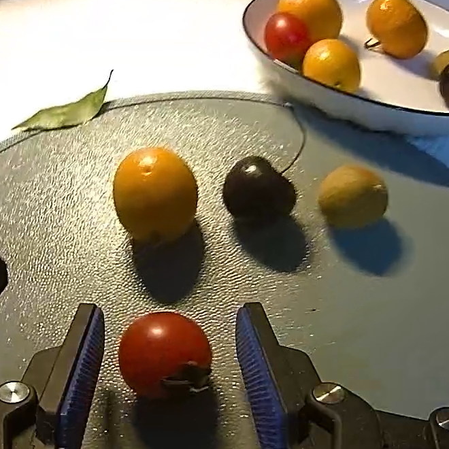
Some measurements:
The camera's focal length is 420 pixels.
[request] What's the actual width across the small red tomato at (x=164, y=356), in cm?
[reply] 2.6 cm
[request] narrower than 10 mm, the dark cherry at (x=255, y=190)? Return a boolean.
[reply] false
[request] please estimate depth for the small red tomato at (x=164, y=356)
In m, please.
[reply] 0.109 m
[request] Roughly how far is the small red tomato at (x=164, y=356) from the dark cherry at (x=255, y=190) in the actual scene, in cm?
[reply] 7.2 cm
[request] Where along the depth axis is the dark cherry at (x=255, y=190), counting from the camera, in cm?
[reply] 15.3 cm
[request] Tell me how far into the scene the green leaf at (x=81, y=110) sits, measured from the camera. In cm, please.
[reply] 22.9 cm
